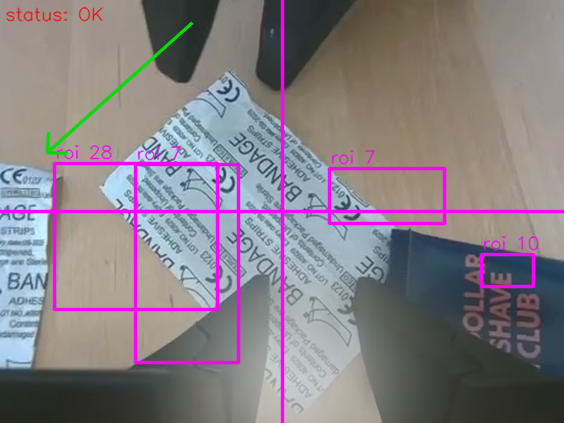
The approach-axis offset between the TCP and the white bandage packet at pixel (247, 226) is seven millimetres.
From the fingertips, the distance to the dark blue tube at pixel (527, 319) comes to fifty-two millimetres.
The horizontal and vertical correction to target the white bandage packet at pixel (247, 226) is eighteen millimetres to the left and seventeen millimetres up.
